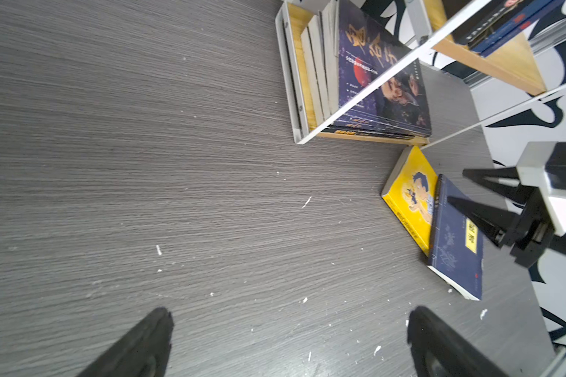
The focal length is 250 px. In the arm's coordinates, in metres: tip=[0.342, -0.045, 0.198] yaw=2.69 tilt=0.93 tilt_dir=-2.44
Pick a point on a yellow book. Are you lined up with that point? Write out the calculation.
Yellow book: pixel (409, 203)
Spot straight below the gripper: (196, 298)
Gap right in the image ≈ 0.341 m
Gap up in the image ≈ 0.134 m
Image right, in the arm's axes = (cos(yaw), sin(yaw)) = (cos(2.69), sin(2.69)) = (-0.900, 0.436)
Image up, in the arm's axes = (-sin(yaw), cos(yaw)) = (-0.436, -0.900)
Move = gap right × image right + gap up × image up = 0.341 × (-0.900, 0.436) + 0.134 × (-0.436, -0.900) = (-0.365, 0.028) m
Target = tip + move = (0.342, -0.045) + (-0.365, 0.028) = (-0.023, -0.017) m
Distance to move = √((-0.365)² + 0.028²) = 0.366 m
Lined up (within 0.02 m)? 0.366 ≥ 0.02, so no
